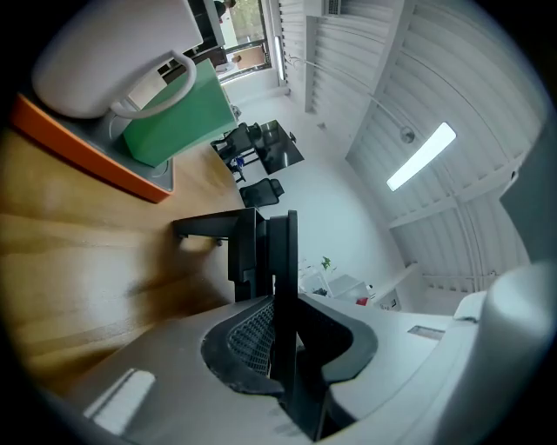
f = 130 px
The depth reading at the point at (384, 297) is 1.49 m.
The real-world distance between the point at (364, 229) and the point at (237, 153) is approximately 2.16 m.
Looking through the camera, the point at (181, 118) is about 0.07 m away.
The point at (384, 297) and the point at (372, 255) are 0.69 m apart.
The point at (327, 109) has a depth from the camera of 2.02 m.
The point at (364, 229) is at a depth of 1.90 m.
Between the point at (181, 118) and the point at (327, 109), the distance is 3.13 m.
